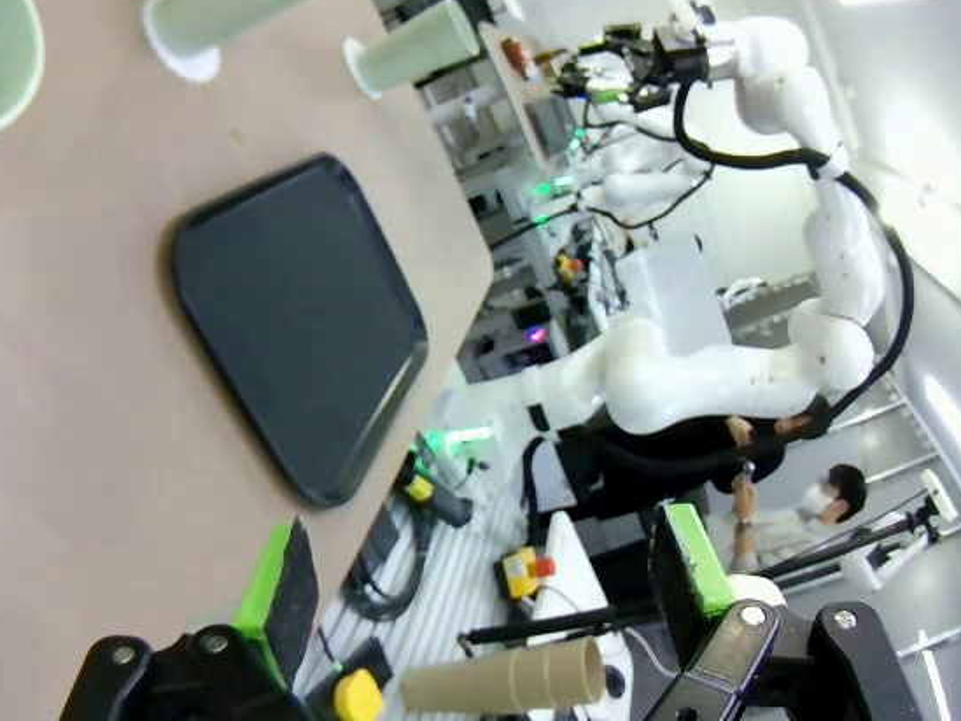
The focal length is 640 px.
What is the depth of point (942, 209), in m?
2.55
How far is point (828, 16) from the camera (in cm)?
302.5
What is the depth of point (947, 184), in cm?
242.7
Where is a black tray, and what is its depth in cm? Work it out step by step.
Pixel: (300, 305)
Endpoints: (241, 191), (375, 452)
Size in pixels = √((375 − 241)² + (452 − 191)²) = 293 px
Actual size ≈ 26.3 cm
Depth = focal length × actual size ÷ size in pixels = 640 × 26.3 ÷ 293 = 57.4 cm
